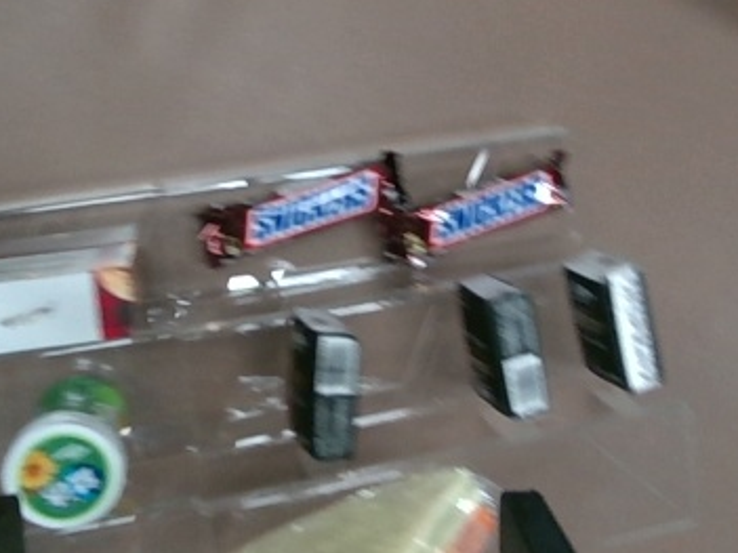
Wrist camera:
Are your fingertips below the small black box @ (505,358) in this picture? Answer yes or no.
yes
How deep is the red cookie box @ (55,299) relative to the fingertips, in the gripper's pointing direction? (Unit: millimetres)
283
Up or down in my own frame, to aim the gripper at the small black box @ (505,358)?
down
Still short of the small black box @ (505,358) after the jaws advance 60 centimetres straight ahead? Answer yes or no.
no
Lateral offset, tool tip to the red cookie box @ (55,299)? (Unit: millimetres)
left: 136
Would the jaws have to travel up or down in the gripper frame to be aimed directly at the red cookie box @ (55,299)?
down
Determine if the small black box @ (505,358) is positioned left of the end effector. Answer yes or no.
no
